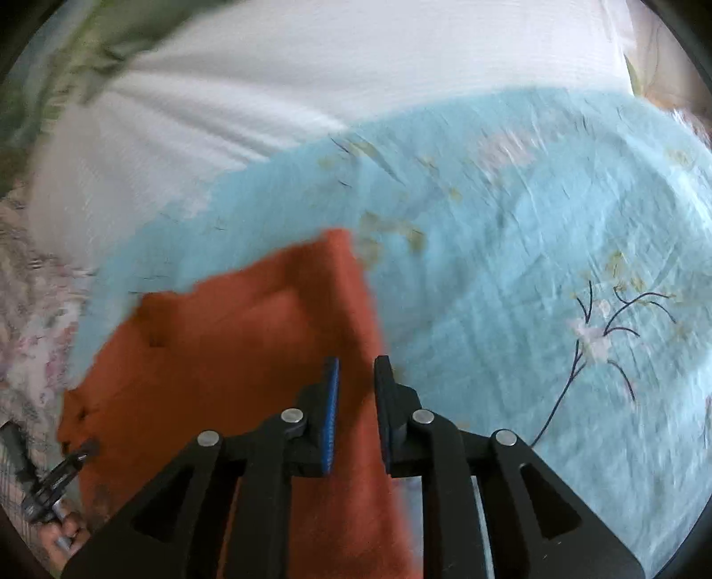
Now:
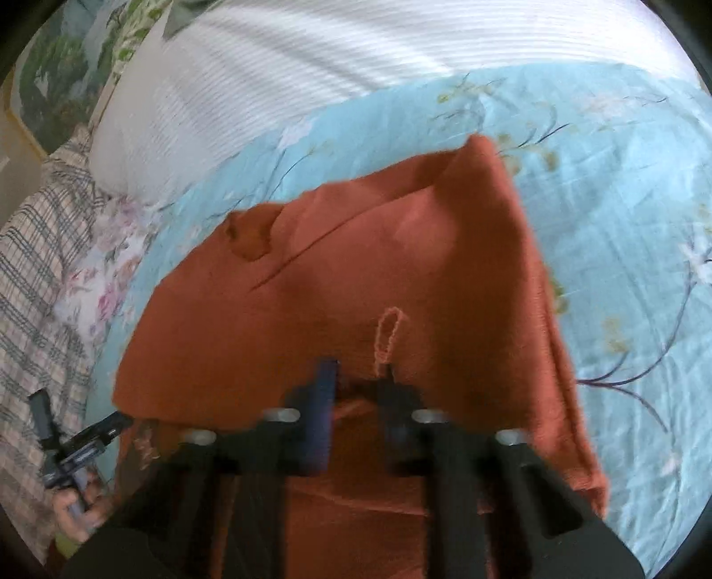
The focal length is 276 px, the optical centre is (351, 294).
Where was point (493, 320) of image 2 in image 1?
hidden
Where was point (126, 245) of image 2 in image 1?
[63, 312]
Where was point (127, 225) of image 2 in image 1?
[61, 290]
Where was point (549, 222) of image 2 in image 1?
[403, 320]
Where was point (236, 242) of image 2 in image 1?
[148, 329]
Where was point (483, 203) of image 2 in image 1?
[331, 311]
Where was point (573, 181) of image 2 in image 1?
[440, 263]
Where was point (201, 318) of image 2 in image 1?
[129, 401]
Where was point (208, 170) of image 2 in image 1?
[127, 237]
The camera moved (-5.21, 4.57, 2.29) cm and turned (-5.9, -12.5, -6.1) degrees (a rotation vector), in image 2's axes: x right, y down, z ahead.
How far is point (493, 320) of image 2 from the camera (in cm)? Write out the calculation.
Same point in image 1: hidden, so can't triangulate
Depth by eye ~ 10.9 cm
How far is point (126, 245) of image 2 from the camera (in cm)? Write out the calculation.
Same point in image 1: (63, 312)
Lens distortion: too large to triangulate
Depth by eye ~ 50.2 cm
